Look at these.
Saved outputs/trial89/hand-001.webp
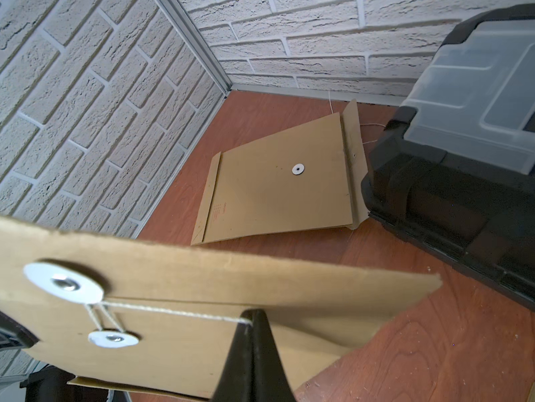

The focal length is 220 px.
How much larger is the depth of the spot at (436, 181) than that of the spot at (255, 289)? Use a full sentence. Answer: The spot at (436, 181) is farther from the camera than the spot at (255, 289) by 10.0 cm.
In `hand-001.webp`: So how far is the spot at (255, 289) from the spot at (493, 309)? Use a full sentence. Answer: The distance from the spot at (255, 289) to the spot at (493, 309) is 32.4 cm.
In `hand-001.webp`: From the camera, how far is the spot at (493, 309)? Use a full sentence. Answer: In camera coordinates, the spot at (493, 309) has a depth of 26.5 cm.
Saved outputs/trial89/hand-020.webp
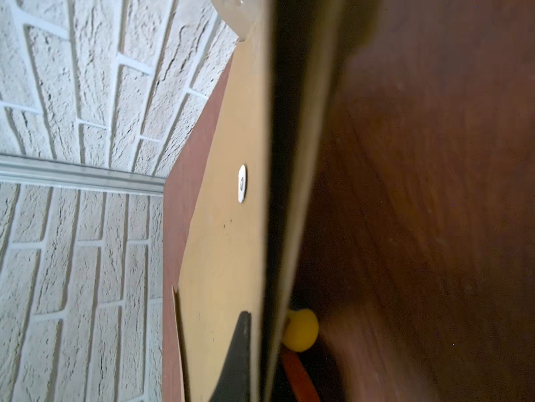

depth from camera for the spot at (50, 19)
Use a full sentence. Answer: Seen from the camera, the spot at (50, 19) lies at a depth of 22.0 cm.
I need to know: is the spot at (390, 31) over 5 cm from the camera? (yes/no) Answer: Yes.
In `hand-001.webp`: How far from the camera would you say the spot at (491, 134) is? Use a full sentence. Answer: The distance from the camera to the spot at (491, 134) is 17.4 cm.
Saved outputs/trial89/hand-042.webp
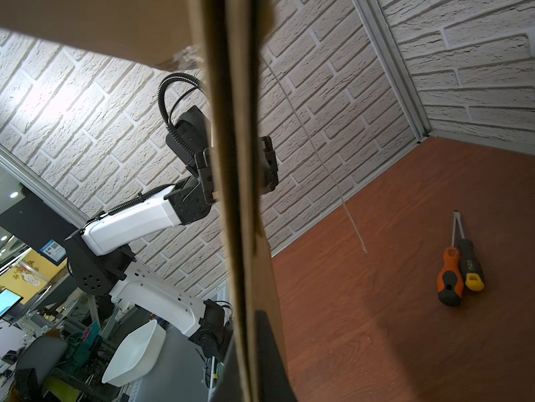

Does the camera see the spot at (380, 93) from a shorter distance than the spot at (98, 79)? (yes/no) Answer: No.
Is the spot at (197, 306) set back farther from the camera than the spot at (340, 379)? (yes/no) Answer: Yes.
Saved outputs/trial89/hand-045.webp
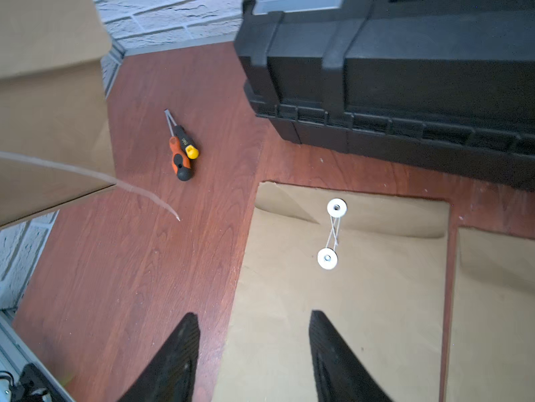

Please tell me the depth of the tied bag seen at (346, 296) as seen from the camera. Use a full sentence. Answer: The camera sees the tied bag seen at (346, 296) at a depth of 27.8 cm.
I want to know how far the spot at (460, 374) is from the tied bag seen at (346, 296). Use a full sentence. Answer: The 3D distance between the spot at (460, 374) and the tied bag seen at (346, 296) comes to 11.5 cm.
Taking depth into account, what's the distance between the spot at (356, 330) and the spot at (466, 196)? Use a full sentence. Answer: Measured in 3D, the distance from the spot at (356, 330) to the spot at (466, 196) is 18.9 cm.
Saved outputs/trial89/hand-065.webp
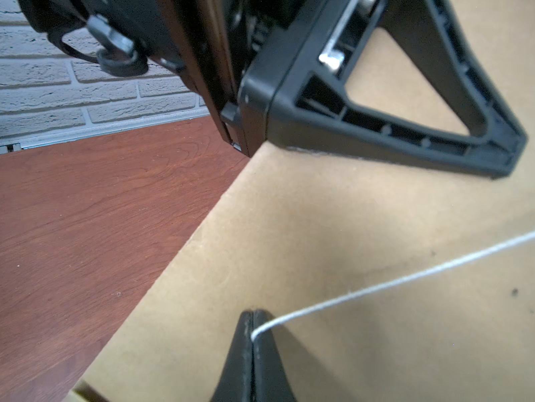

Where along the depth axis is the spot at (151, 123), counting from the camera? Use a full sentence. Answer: The camera is separated from the spot at (151, 123) by 50.7 cm.
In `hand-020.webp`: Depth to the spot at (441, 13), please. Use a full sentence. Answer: The photo places the spot at (441, 13) at a depth of 9.1 cm.
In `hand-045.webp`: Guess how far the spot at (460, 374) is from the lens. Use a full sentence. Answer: The spot at (460, 374) appears at a camera distance of 23.0 cm.
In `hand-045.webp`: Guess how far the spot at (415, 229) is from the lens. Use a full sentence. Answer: The camera sees the spot at (415, 229) at a depth of 27.2 cm.
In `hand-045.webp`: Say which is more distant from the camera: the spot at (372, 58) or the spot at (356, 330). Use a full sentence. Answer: Depth comparison of the spot at (372, 58) and the spot at (356, 330): the farther is the spot at (356, 330).
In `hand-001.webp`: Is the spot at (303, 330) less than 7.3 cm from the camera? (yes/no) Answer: No.
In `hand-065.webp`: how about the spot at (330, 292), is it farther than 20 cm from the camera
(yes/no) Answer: No.
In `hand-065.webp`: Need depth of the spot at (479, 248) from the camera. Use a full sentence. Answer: By my estimate, the spot at (479, 248) is 8.9 cm from the camera.
